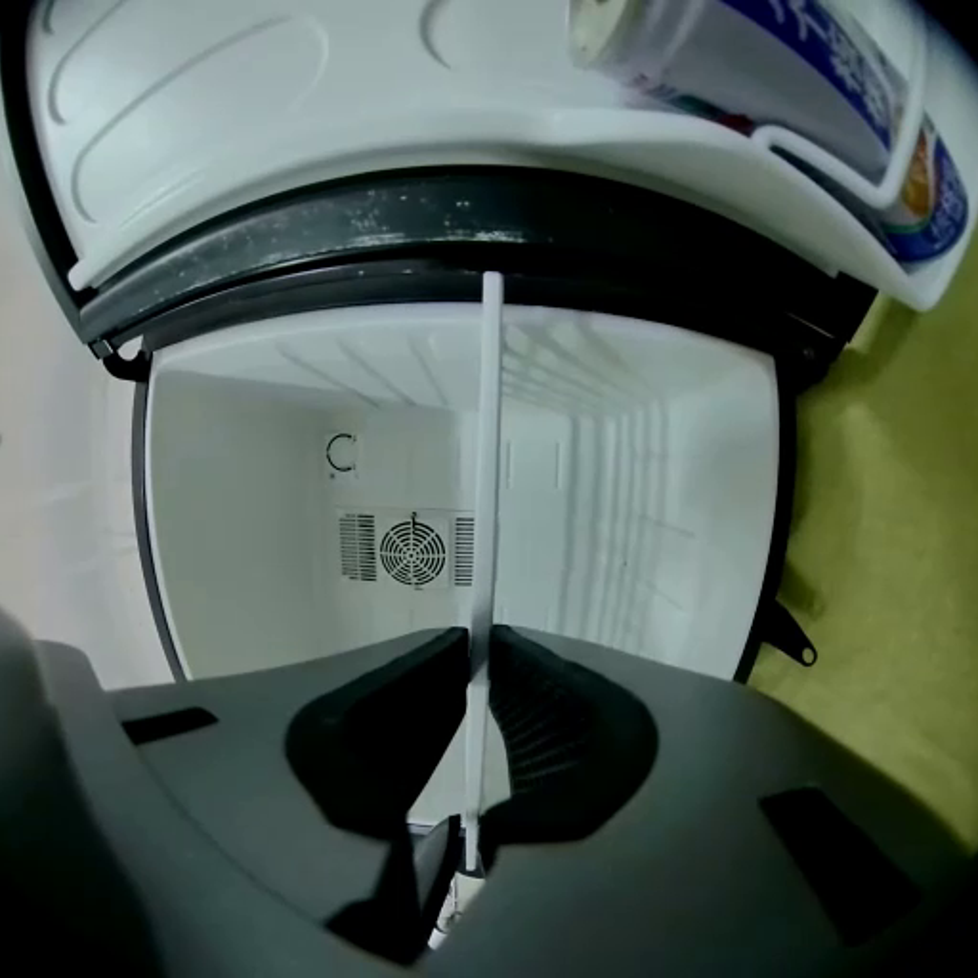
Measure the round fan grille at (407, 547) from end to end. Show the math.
Real size ≈ 8.3 cm
Edges: (390, 530), (437, 577)
Size in pixels = √((437 - 390)² + (577 - 530)²) = 66 px
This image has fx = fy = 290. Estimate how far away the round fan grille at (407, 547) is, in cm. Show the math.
Distance = focal length × real size / size in pixels = 290 × 8.3 / 66 = 36.5 cm
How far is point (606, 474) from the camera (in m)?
0.335
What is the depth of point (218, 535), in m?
0.193
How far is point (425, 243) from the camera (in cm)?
7.8
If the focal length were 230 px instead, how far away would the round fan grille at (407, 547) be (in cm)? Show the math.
Distance = focal length × real size / size in pixels = 230 × 8.3 / 66 = 28.9 cm
